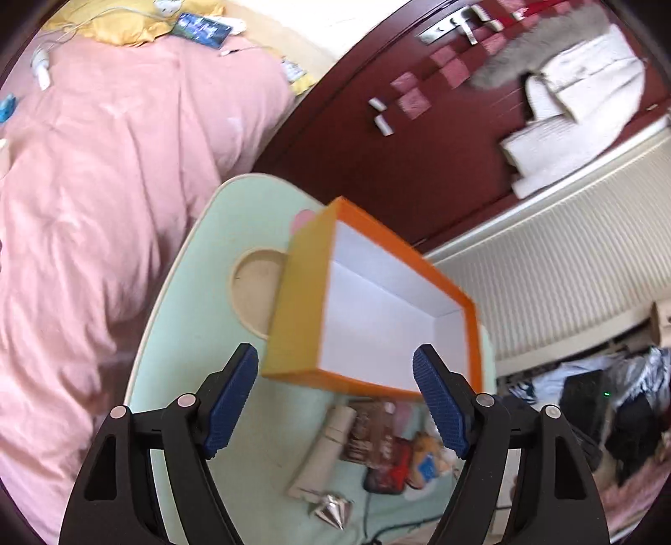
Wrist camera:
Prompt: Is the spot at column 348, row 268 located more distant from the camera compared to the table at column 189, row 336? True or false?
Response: true

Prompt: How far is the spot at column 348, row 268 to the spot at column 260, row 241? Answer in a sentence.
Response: The 3D distance between the spot at column 348, row 268 and the spot at column 260, row 241 comes to 9.4 cm.

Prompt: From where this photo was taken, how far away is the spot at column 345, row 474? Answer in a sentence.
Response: The spot at column 345, row 474 has a depth from the camera of 17.3 cm.

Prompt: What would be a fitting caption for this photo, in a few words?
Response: Gripper above a cluttered bedside table

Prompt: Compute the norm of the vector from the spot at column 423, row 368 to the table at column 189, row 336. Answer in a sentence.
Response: The estimated distance from the table at column 189, row 336 to the spot at column 423, row 368 is 14.0 cm.

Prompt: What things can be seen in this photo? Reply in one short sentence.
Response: There is a bed with pink bedding, a pale green table with an open box and small items on it, a dark red door or panel, a white cloth and a gripper.

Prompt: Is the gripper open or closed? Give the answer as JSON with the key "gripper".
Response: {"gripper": "open"}

